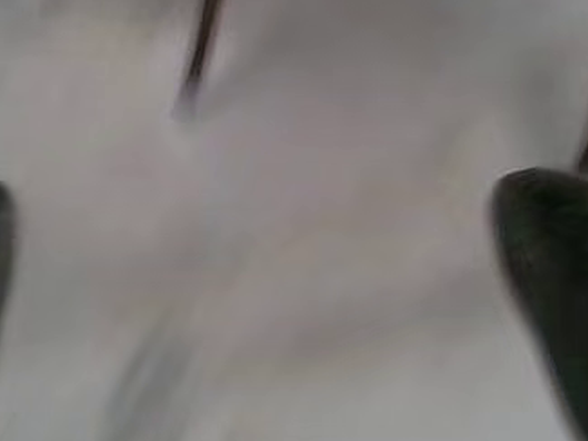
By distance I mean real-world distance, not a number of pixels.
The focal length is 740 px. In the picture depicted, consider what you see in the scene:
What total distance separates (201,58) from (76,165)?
0.187m

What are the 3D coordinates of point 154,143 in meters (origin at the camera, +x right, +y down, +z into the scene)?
(-0.159, -0.086, 0.814)

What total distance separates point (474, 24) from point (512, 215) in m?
0.791

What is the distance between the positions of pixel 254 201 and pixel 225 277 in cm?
8.9

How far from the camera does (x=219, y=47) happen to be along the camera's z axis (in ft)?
2.759

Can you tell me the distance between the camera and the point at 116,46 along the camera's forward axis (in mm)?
842

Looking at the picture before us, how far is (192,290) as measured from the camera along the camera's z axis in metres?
0.764

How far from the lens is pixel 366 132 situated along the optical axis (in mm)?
818

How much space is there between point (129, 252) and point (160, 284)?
51 millimetres

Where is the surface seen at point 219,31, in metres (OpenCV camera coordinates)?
(-0.089, -0.222, 0.845)

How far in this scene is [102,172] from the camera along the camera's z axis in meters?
0.805

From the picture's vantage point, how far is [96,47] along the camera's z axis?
84.3cm

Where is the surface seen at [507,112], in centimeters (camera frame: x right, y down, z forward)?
(22.7, -11.7, 81.8)

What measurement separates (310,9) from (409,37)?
0.389 feet

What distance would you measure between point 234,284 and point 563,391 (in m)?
0.683

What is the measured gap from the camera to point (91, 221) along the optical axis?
31.14 inches

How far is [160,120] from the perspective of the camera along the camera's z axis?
82.0 centimetres

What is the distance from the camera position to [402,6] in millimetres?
849
